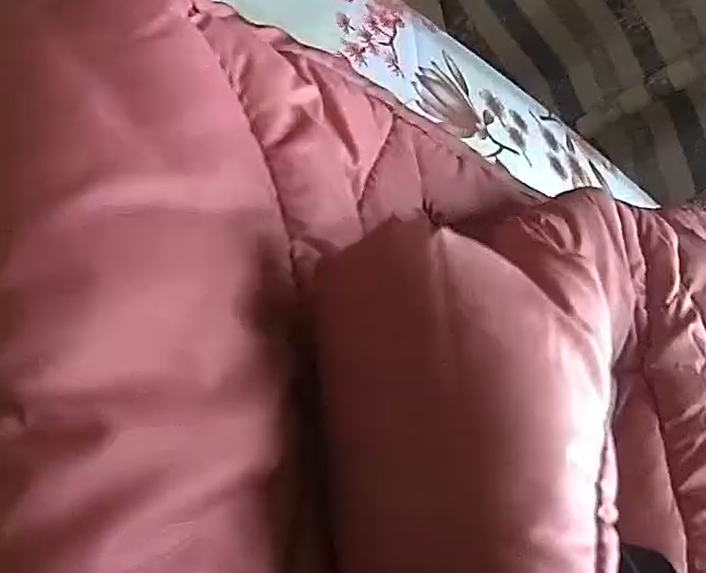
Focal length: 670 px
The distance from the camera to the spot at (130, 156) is 7.8 cm.
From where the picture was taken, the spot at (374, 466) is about 7.6 cm away.
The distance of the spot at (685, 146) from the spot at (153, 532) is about 71.1 cm.
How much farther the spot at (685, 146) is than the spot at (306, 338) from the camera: 55.5 cm.
